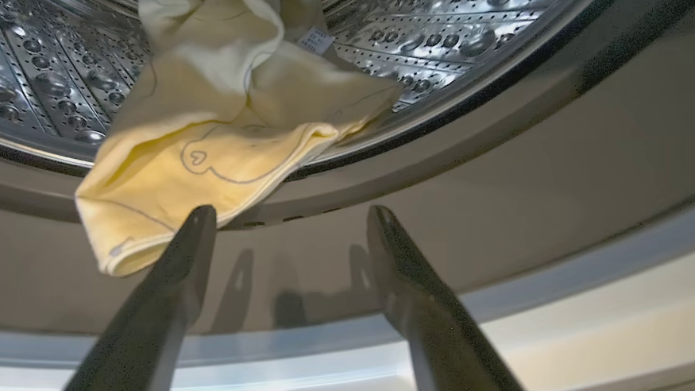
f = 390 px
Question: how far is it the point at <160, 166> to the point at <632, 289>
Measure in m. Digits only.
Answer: 0.166

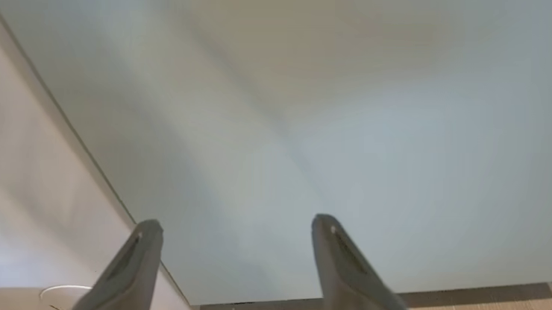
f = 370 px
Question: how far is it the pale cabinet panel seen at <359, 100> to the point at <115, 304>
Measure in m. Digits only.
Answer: 0.168

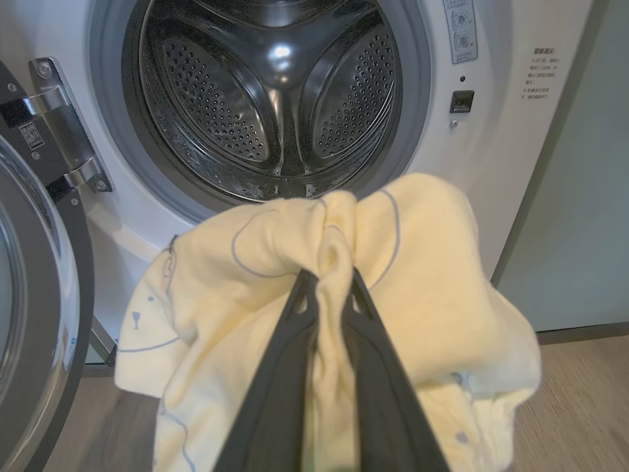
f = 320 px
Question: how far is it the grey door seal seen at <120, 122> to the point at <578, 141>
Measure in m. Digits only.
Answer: 0.492

